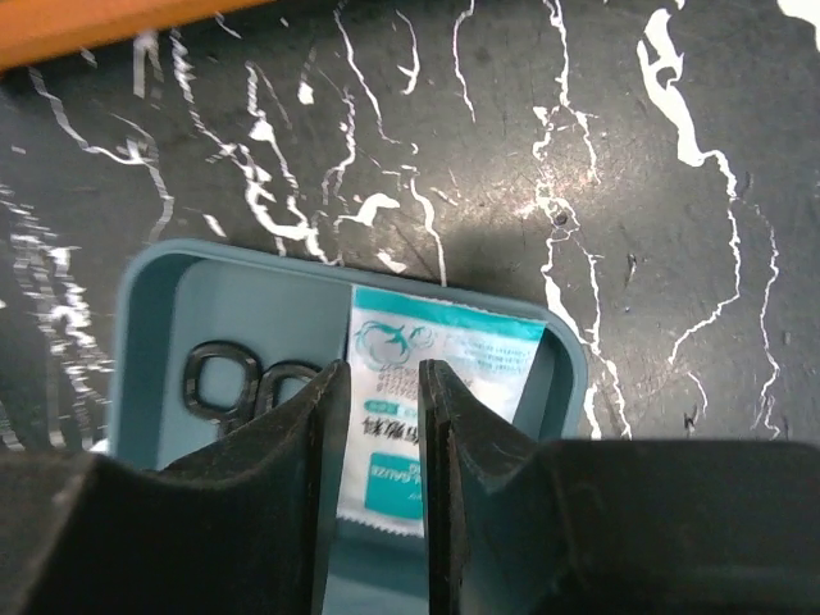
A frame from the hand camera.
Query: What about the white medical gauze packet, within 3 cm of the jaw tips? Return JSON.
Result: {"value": true}
